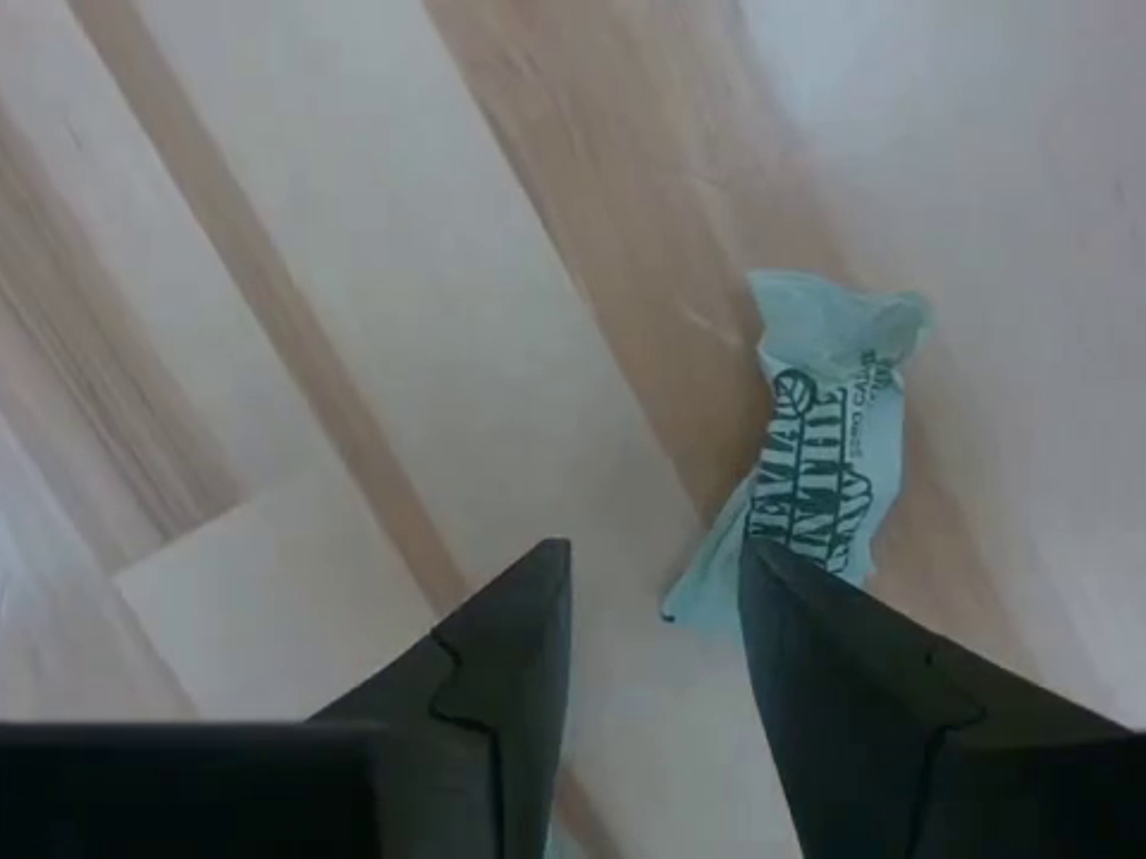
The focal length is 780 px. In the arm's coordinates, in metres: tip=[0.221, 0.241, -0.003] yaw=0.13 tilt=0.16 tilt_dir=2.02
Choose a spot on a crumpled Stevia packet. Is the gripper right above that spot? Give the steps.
Crumpled Stevia packet: pixel (815, 468)
Where the gripper would land: (654, 538)
Gap right in the picture ≈ 0.023 m
Gap up in the picture ≈ 0.012 m
Picture right, in the arm's axes = (cos(yaw), sin(yaw)) = (cos(0.13), sin(0.13)) = (0.992, 0.130)
Picture up, in the arm's axes = (-sin(yaw), cos(yaw)) = (-0.130, 0.992)
Move = gap right × picture right + gap up × picture up = 0.023 × (0.992, 0.130) + 0.012 × (-0.130, 0.992) = (0.021, 0.015) m
Target = tip + move = (0.221, 0.241) + (0.021, 0.015) = (0.242, 0.256) m
Length of the move = √(0.021² + 0.015²) = 0.026 m
Lined up (within 0.02 m)? 0.026 ≥ 0.02, so no
